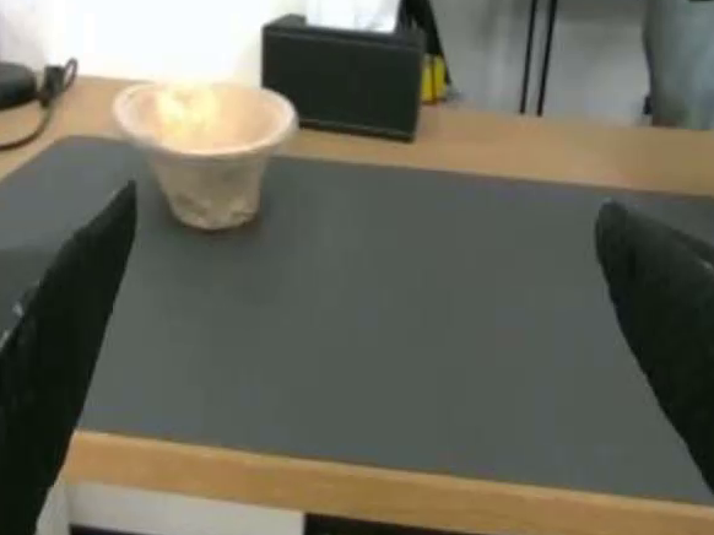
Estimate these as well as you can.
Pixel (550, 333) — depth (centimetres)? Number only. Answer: 41.8
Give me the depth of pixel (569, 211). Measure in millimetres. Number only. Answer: 588
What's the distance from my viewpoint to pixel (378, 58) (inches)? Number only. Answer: 28.0
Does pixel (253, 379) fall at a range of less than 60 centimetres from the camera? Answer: Yes.
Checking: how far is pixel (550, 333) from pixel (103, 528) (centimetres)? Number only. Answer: 111.6
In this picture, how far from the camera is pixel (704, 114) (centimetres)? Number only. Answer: 128.7
